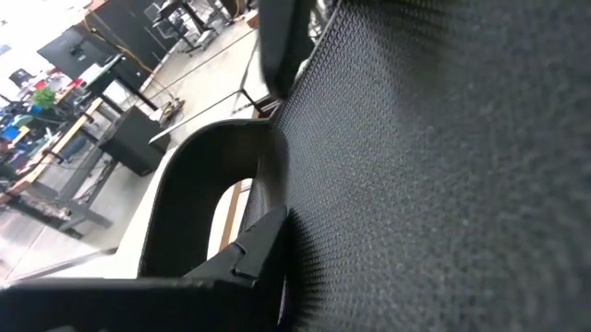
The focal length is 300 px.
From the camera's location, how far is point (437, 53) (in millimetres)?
62

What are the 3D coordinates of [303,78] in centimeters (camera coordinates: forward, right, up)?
(10.8, 0.2, 3.3)

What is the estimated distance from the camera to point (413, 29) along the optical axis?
6.8cm

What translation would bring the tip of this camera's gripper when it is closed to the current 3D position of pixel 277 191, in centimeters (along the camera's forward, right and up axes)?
(1.2, -1.8, 1.0)

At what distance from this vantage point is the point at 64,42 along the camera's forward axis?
3583 mm

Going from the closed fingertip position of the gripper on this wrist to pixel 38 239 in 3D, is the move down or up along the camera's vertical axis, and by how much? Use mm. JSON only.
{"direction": "down", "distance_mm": 784}

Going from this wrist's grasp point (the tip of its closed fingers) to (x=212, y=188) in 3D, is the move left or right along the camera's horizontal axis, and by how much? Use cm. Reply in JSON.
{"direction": "left", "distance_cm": 5.3}

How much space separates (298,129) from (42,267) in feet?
14.38

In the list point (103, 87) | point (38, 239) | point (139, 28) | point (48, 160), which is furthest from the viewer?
point (139, 28)

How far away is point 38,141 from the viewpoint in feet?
10.57

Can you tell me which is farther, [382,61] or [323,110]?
[323,110]

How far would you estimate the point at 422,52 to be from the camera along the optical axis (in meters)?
0.07

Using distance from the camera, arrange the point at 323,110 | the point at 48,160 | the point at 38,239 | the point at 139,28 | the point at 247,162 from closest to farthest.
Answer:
the point at 323,110 < the point at 247,162 < the point at 48,160 < the point at 38,239 < the point at 139,28

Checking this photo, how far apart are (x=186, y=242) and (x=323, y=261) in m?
0.09

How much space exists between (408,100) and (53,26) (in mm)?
5099

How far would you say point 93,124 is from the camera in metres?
3.56

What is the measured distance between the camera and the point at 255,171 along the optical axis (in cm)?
15.3

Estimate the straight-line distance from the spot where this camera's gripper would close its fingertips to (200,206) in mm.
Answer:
68

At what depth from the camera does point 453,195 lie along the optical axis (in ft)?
0.18

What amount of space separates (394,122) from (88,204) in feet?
12.87

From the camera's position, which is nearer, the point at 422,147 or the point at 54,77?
the point at 422,147

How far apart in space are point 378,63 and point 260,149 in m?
0.08

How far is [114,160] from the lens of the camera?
3.61 meters

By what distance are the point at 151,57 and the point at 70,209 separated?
273.0 centimetres

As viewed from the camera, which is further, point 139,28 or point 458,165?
point 139,28

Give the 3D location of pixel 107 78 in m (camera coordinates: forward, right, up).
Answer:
(3.757, -2.409, 1.141)

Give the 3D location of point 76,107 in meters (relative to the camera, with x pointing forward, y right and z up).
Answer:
(3.495, -2.615, 0.724)
